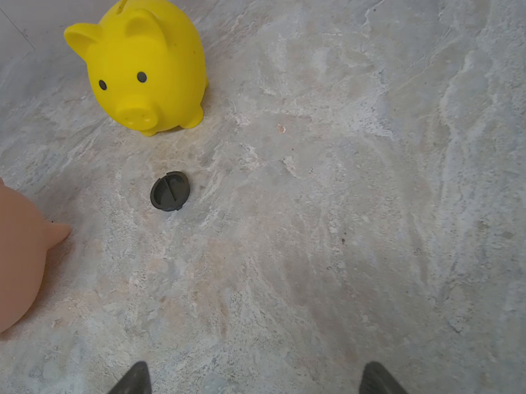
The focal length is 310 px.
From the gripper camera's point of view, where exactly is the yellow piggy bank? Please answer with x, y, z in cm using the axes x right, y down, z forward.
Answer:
[-8.8, -10.9, 24.1]
